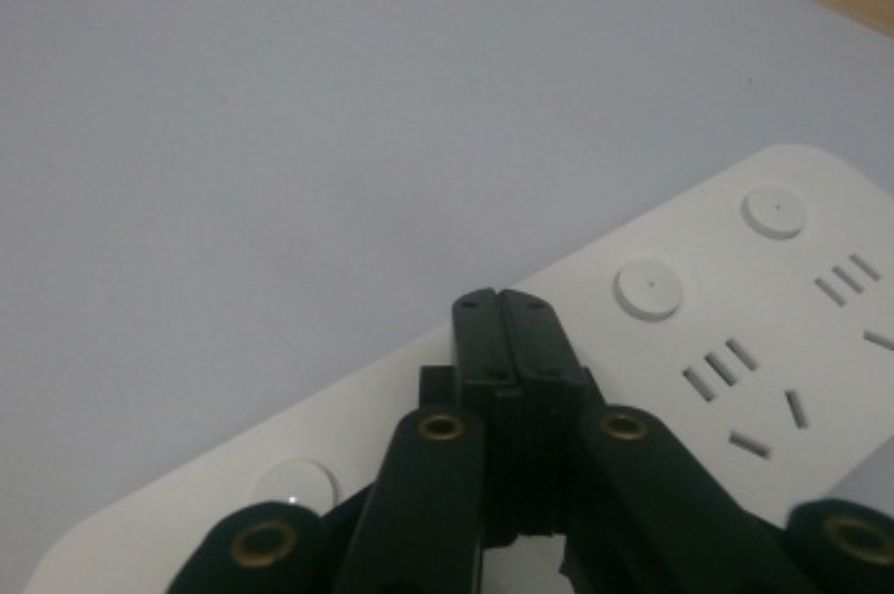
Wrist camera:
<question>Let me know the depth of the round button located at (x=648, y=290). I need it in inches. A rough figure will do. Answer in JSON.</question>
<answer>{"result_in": 4}</answer>
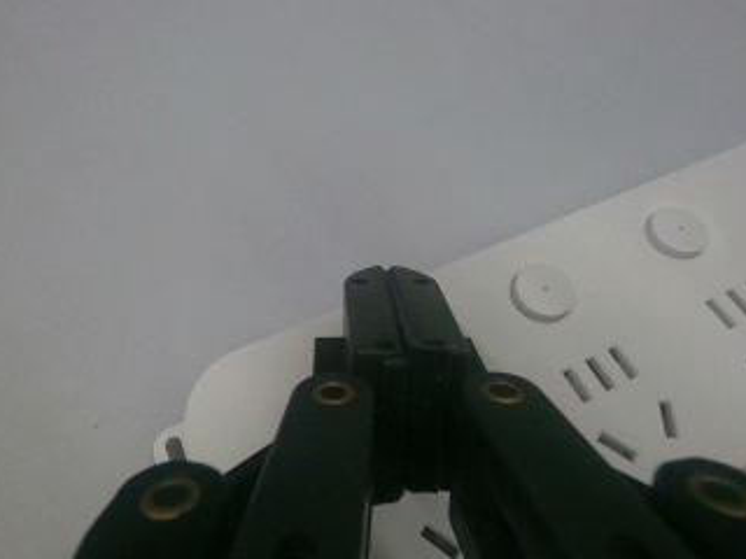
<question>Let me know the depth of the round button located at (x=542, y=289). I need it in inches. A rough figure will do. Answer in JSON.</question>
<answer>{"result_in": 5}</answer>
